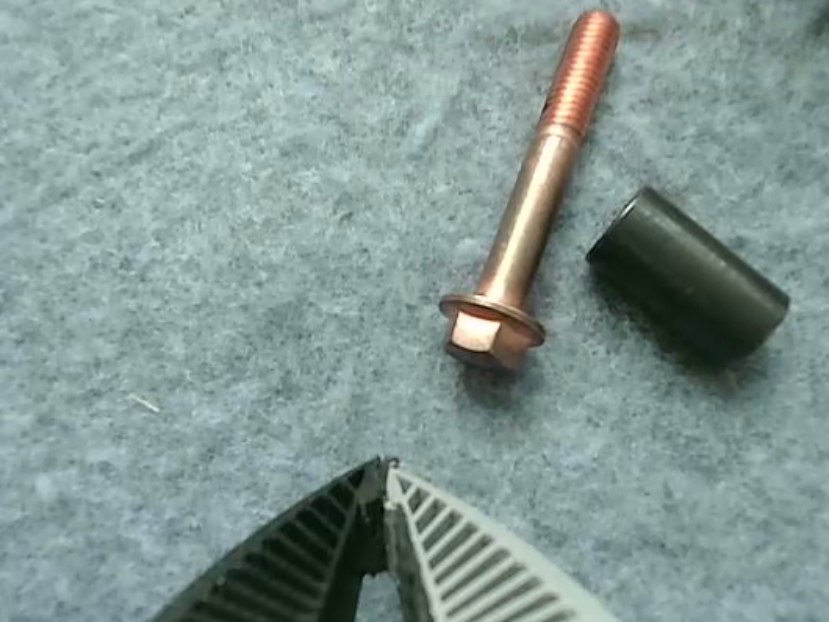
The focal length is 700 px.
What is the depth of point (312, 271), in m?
0.143
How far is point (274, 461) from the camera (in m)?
0.139
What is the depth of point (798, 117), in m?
0.145
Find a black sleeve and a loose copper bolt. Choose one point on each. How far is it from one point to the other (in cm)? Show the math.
Black sleeve: at (690, 277), depth ≈ 12.7 cm
Loose copper bolt: at (531, 216), depth ≈ 13.4 cm
Gap across the image ≈ 3.0 cm
Depth gap = 13.4 - 12.7 = 0.7 cm
Distance = sqrt(gap across the image^2 + depth gap^2) = sqrt(3.0^2 + 0.7^2) = 3.1 cm
